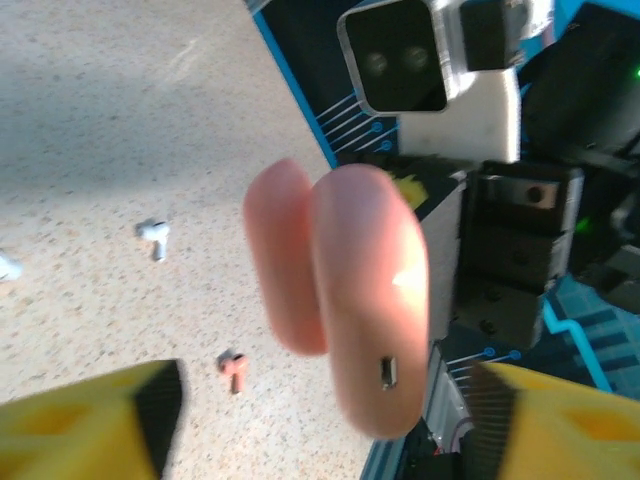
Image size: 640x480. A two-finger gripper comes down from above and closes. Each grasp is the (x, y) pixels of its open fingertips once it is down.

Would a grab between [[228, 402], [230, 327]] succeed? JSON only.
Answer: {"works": false, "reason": "slips"}

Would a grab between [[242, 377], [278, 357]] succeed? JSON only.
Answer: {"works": false, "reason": "misses"}

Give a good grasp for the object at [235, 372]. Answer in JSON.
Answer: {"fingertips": [[207, 377], [250, 355]]}

